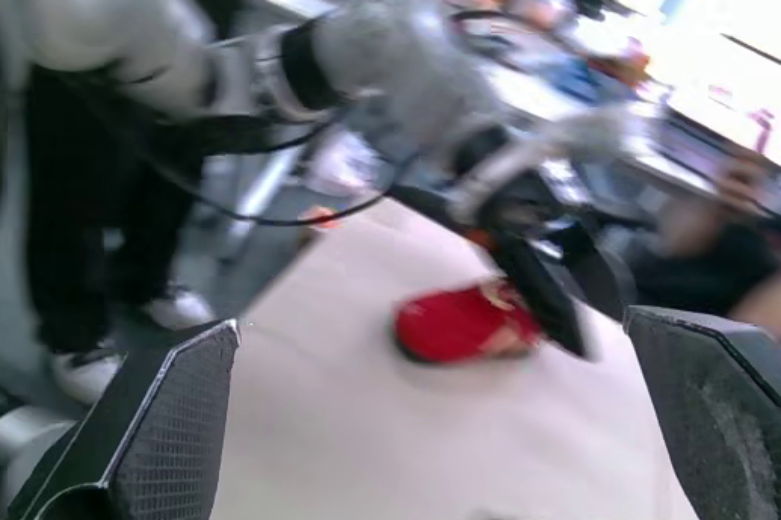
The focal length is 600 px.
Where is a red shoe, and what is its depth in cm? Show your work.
Pixel: (479, 322)
Edge pixels: (462, 291), (470, 360)
Apparent size = sqrt((470 - 462)**2 + (360 - 291)**2) = 69 px
Real size ~ 6.3 cm
Depth = focal length * real size / apparent size = 600 * 6.3 / 69 = 54.8 cm
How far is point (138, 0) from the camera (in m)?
0.29
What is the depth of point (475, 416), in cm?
49.9
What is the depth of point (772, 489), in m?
0.07
